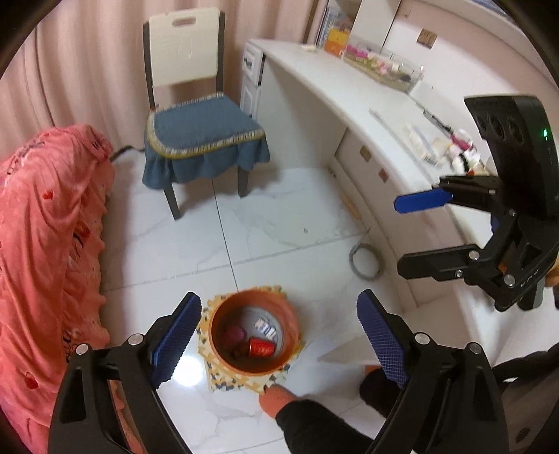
(1) Which is closer to the camera if you compare the surface at (x=293, y=158) and the surface at (x=126, y=314)?
Solution: surface at (x=126, y=314)
(2) The surface at (x=204, y=278) is how far from the camera? Report lengths in inches. Just the number.
Solution: 33.5
(3) How far back is the surface at (x=420, y=136) relative to the surface at (x=415, y=171), as seen by the camera? Report lengths in inches. Just the number.
Solution: 1.7
(4) Of the two, the surface at (x=370, y=184) and the surface at (x=130, y=332), which is closest to the camera?
Solution: surface at (x=130, y=332)
